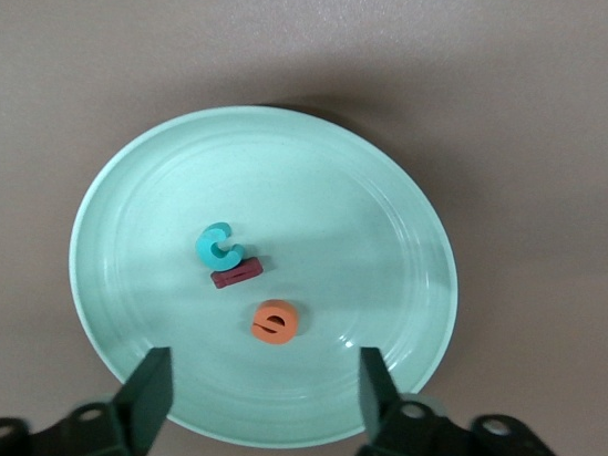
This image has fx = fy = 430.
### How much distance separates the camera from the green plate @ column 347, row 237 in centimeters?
22.2 centimeters

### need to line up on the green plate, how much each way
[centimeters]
3.8 centimeters right; 3.9 centimeters up

